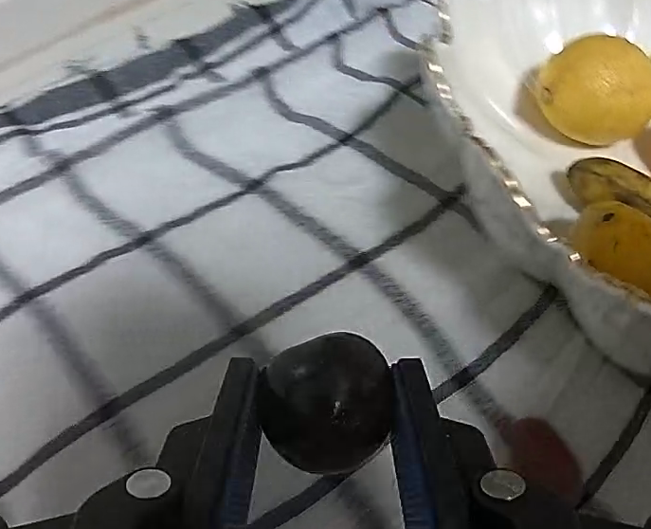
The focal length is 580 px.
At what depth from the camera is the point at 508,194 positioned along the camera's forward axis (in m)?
0.157

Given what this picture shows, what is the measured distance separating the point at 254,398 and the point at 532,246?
0.099 m

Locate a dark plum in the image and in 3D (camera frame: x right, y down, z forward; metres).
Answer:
(327, 416), at (0.000, 0.029, 0.108)

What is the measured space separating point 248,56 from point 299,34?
0.120ft

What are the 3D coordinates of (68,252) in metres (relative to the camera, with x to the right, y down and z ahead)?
(-0.106, -0.004, 0.225)

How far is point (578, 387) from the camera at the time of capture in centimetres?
19.3

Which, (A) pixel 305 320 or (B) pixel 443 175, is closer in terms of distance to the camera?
(A) pixel 305 320

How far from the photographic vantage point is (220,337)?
204mm

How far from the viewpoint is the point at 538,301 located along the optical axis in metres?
0.216

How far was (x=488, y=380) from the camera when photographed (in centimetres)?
19.5

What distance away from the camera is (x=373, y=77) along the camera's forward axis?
1.004 ft

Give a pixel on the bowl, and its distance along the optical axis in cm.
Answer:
[531, 11], 27.3 cm

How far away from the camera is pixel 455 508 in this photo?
0.248 feet

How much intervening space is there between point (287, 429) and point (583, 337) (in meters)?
0.141

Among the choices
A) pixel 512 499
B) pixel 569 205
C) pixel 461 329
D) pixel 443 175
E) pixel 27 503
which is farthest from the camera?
pixel 443 175

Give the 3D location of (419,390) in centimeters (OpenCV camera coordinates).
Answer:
(1.7, 2.4, 10.7)

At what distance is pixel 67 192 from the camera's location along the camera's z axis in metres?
0.243

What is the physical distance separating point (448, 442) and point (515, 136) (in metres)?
0.200

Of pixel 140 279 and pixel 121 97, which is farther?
pixel 121 97
